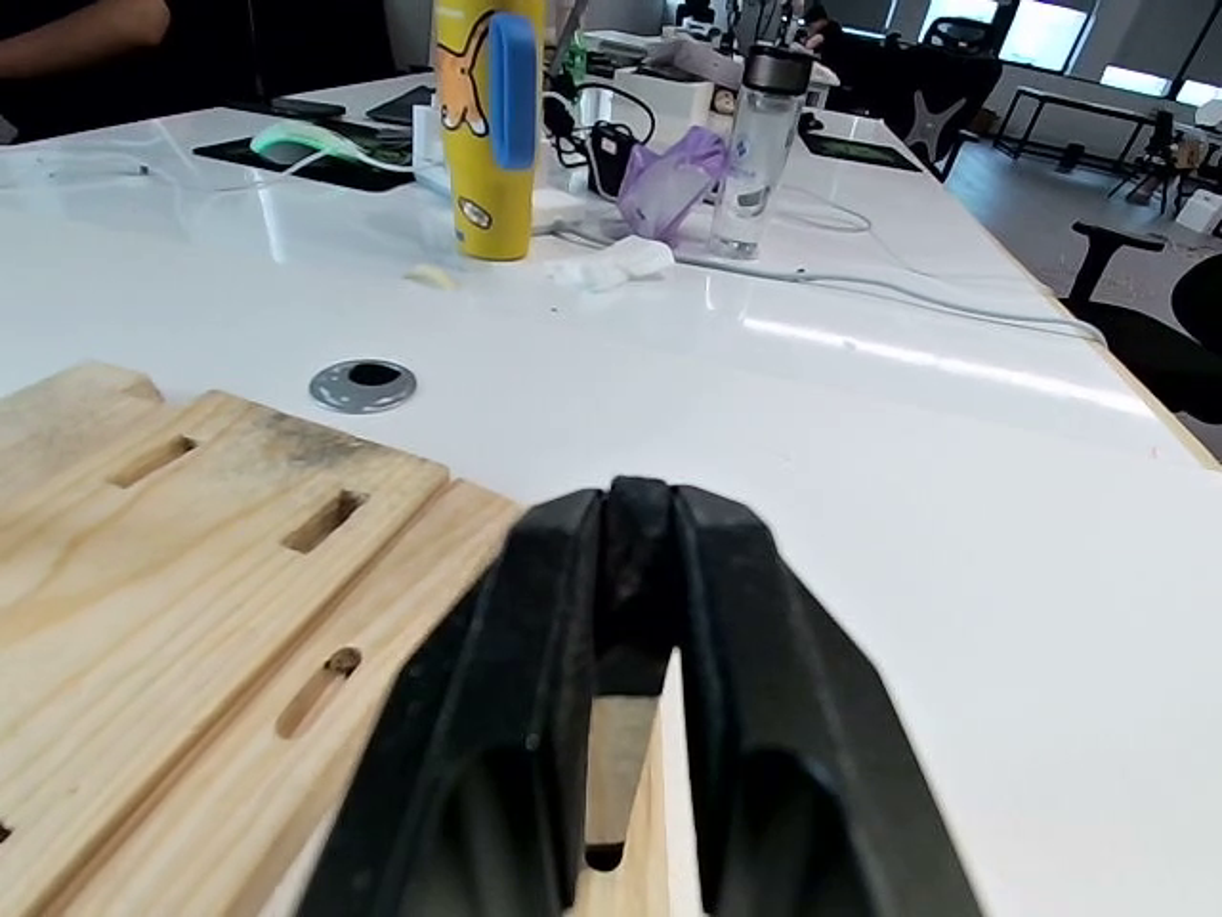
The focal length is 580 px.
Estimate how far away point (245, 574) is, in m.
0.20
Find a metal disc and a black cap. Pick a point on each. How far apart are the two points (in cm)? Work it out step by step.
Metal disc: pixel (354, 386), depth ≈ 32.2 cm
Black cap: pixel (778, 71), depth ≈ 52.3 cm
Difference in the image plane ≈ 43.1 cm
Depth difference = 52.3 - 32.2 = 20.1 cm
Total distance = sqrt(difference in the image plane^2 + depth difference^2) = sqrt(43.1^2 + 20.1^2) = 47.6 cm
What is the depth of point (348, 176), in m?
0.61
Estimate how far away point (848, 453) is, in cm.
34.0
